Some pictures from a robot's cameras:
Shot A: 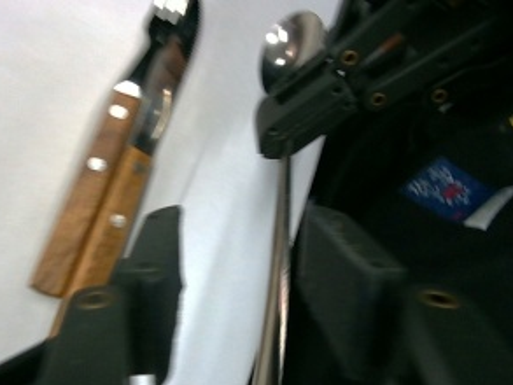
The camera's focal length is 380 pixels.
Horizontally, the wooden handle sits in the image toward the left.
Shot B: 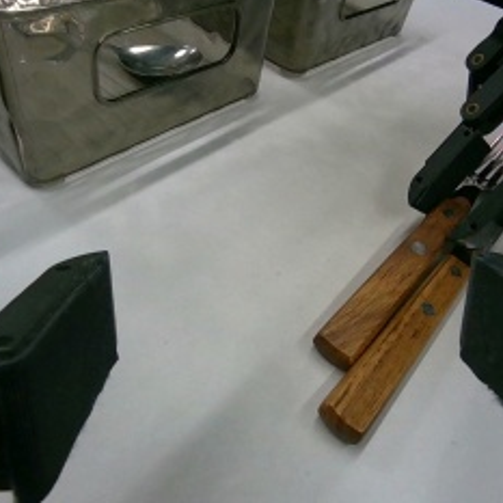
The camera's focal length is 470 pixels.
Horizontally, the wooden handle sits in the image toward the right.
